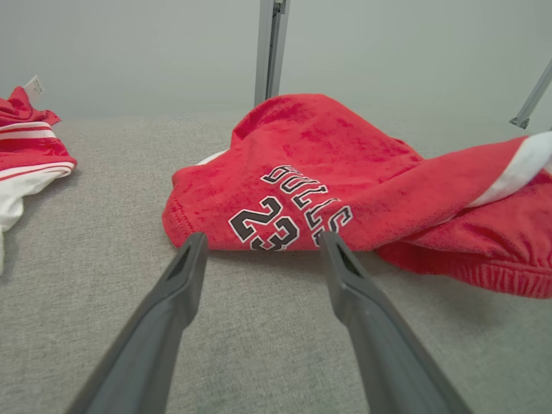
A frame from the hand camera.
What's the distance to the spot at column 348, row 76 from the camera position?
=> About 76.5 centimetres
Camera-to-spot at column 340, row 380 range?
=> About 14.0 centimetres
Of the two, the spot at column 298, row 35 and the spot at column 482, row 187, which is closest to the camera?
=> The spot at column 482, row 187
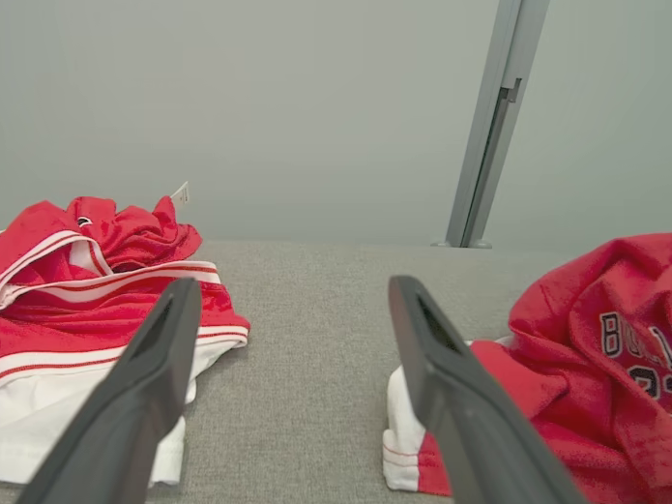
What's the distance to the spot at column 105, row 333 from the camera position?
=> About 29.1 centimetres
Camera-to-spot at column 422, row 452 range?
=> About 22.6 centimetres
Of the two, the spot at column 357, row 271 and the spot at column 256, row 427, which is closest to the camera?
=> The spot at column 256, row 427
